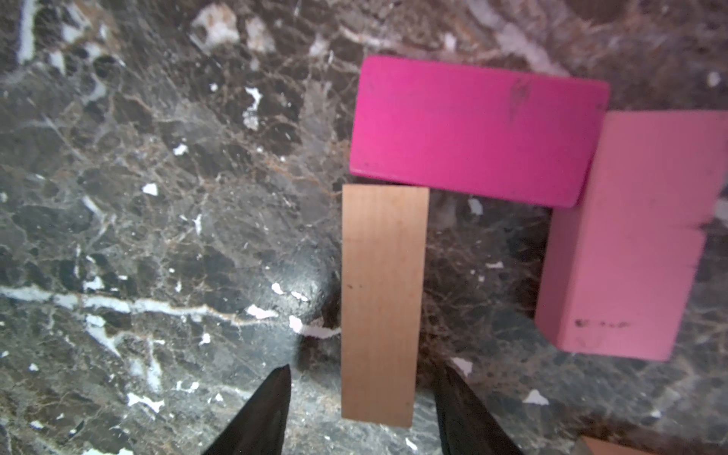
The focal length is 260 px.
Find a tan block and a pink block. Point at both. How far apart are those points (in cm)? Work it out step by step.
Tan block: pixel (380, 300), depth ≈ 7.8 cm
Pink block: pixel (630, 236), depth ≈ 6.5 cm
Offset in the image plane ≈ 6.6 cm
Depth offset = 7.8 - 6.5 = 1.3 cm
Straight-line distance = √(offset in the image plane² + depth offset²) = √(6.6² + 1.3²) = 6.7 cm
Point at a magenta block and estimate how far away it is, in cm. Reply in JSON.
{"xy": [472, 130], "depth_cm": 6.6}
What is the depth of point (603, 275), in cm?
6.8
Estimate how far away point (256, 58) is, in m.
0.083
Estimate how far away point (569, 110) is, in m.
0.062
